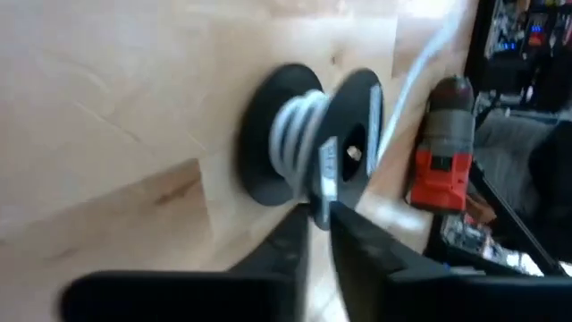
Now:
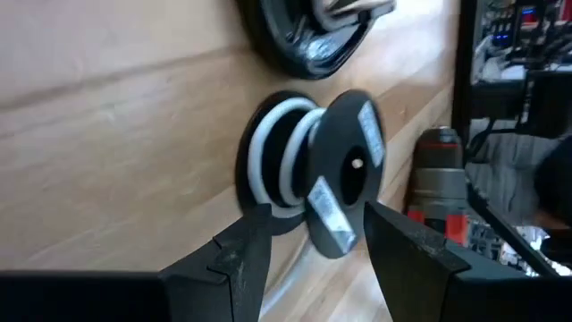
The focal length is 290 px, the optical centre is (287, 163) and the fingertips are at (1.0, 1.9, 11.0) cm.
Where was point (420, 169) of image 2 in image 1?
[432, 112]
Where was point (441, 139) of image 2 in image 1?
[455, 86]
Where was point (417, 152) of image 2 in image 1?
[431, 100]
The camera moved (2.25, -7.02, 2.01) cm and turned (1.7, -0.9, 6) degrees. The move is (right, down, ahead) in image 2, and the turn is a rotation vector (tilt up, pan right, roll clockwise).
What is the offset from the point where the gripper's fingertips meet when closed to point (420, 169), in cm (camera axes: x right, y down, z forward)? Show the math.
In image 1: (432, 112)
Lens distortion: small
Corrected for the turn = (432, 112) rotated by (-1.7, 0.9, -6) degrees = (431, 105)
Shift in y = 105 - 169 = -64 px
Pixels from centre = 105 - 163 = -58 px
Depth = (focal length · move down - pixels from centre · move ahead) / shift = (290 · (-7.02) - (-58) · 2.01) / (-64) = (-2035.8 - (-116.58)) / (-64) = -1919.22 / (-64) = 30.0 cm
Right of the camera = (x - centre x) · depth / focal length = (420 - 287) · 30.0 / 290 = 13.8 cm
Down from the camera = (y - centre y) · depth / focal length = (169 - 163) · 30.0 / 290 = 0.6 cm
Offset = (right, down, depth) - fingertips = (13.8, 0.6, 30.0) - (1.0, 1.9, 11.0) = (12.8, -1.3, 19.0) cm
Between the fingers? no
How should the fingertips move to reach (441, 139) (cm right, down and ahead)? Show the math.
In image 1: (455, 86)
Lens distortion: small
Corrected for the turn = (455, 86) rotated by (-1.7, 0.9, -6) degrees = (451, 77)
Shift in y = 77 - 139 = -62 px
Pixels from centre = 77 - 163 = -86 px
Depth = (focal length · move down - pixels from centre · move ahead) / shift = (290 · (-7.02) - (-86) · 2.01) / (-62) = (-2035.8 - (-172.86)) / (-62) = -1862.94 / (-62) = 30.0 cm
Right of the camera = (x - centre x) · depth / focal length = (441 - 287) · 30.0 / 290 = 15.9 cm
Down from the camera = (y - centre y) · depth / focal length = (139 - 163) · 30.0 / 290 = -2.5 cm
Offset = (right, down, depth) - fingertips = (15.9, -2.5, 30.0) - (1.0, 1.9, 11.0) = (14.9, -4.4, 19.0) cm
Between the fingers? no
